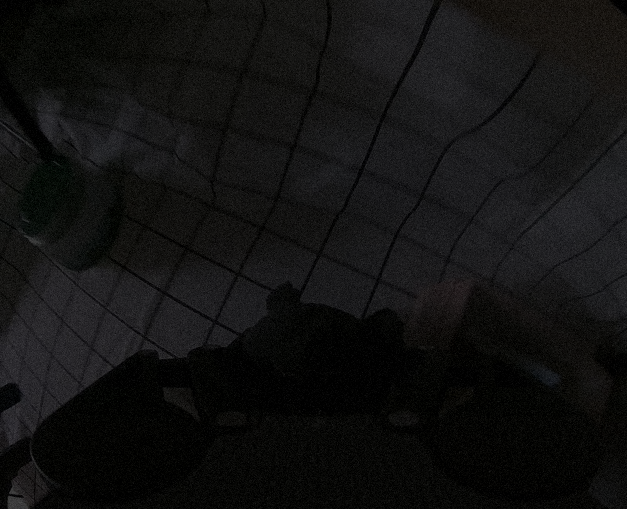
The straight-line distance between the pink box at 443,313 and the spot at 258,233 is 5 inches.
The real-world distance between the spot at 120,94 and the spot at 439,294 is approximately 12 inches.
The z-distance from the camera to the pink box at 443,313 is 6 inches.
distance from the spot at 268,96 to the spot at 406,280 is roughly 6 inches
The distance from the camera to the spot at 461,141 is 7 inches.
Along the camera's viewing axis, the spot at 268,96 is 6 inches out.
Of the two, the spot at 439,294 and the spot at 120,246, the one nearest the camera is the spot at 439,294.
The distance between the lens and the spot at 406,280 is 8 inches.
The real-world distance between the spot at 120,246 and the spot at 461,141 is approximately 10 inches.
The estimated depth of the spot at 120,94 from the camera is 8 inches.
